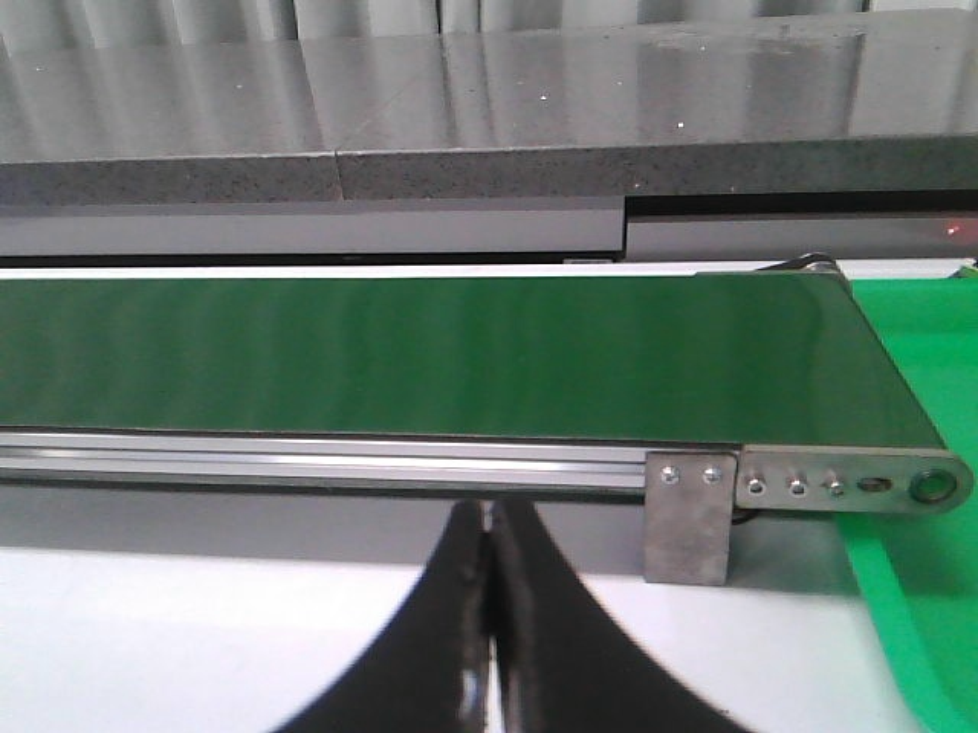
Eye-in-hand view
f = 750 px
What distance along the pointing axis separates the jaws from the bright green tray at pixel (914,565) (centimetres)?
16.2 cm ahead.
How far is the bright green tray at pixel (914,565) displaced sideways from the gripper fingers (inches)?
Around 7.0 in right.
